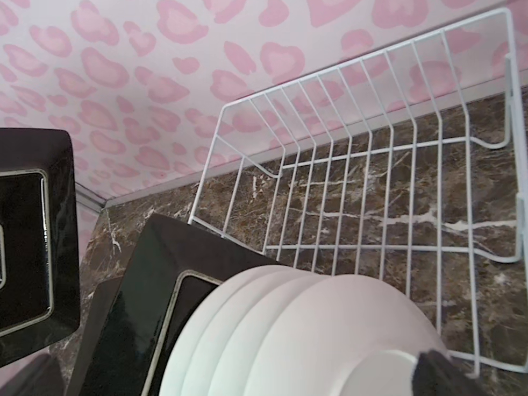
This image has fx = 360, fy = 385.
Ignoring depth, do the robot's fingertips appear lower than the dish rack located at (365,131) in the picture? yes
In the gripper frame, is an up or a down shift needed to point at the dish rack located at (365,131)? down
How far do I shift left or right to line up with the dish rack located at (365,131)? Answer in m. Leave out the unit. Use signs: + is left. -0.171
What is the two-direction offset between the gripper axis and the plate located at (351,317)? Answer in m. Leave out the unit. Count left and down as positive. -0.077, 0.105
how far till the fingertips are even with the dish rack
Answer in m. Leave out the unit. 0.392
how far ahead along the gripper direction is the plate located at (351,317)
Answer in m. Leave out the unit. 0.114
